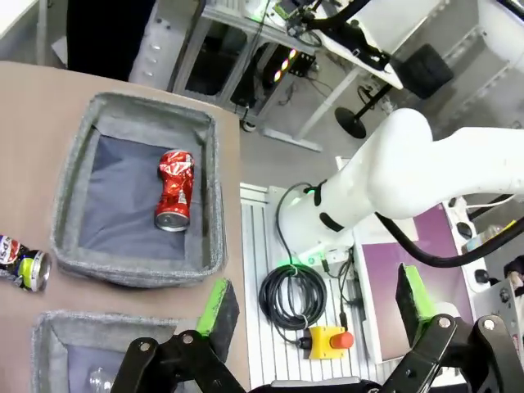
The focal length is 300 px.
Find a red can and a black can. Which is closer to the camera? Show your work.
Red can: at (173, 201), depth ≈ 41.1 cm
Black can: at (24, 262), depth ≈ 27.4 cm
Compare the depths: 27.4 < 41.1
Closer: black can
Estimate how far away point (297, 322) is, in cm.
60.5
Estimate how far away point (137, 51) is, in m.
1.029
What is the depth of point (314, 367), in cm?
58.6
